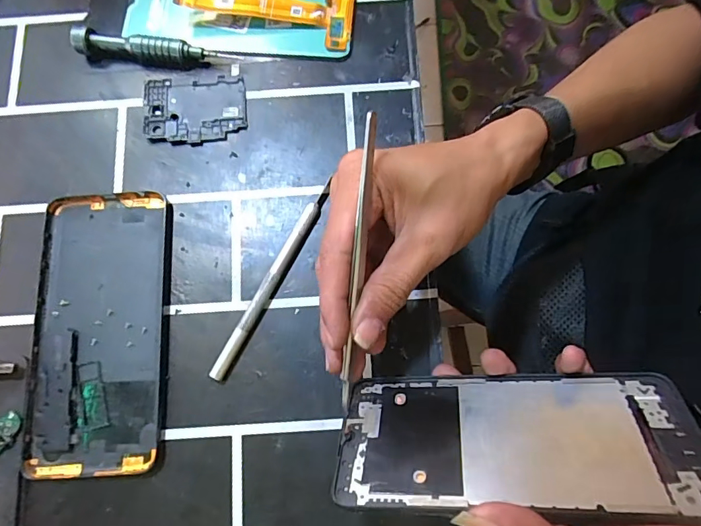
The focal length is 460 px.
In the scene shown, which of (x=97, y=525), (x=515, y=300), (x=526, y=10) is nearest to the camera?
(x=97, y=525)

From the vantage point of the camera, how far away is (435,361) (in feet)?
0.861

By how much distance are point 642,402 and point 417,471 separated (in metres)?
0.114

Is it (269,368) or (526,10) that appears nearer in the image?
(269,368)

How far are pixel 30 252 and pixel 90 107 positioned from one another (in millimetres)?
103

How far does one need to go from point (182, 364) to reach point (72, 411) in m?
0.065

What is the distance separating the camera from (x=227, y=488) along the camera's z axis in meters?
0.255

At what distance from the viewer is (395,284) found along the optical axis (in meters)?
0.216

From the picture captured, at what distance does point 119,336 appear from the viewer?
0.274 m

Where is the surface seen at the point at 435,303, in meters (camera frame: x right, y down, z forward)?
(0.050, 0.024, 0.272)

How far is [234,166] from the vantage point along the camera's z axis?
0.297 metres

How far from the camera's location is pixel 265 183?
29.4cm

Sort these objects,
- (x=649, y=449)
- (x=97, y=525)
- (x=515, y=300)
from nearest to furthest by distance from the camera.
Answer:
(x=649, y=449) → (x=97, y=525) → (x=515, y=300)

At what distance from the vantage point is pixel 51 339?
27.3cm

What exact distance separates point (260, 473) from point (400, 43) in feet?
0.938

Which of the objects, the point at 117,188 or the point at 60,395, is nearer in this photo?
the point at 60,395

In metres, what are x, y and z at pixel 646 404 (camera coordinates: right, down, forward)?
(0.142, 0.068, 0.218)

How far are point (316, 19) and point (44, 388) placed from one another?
28.7 cm

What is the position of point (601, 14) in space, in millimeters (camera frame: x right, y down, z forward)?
(664, -657, 1207)

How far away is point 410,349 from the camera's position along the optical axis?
10.50 inches

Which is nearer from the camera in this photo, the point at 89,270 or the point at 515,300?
the point at 89,270

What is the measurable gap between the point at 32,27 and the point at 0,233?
0.494 ft

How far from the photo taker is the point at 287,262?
10.91 inches
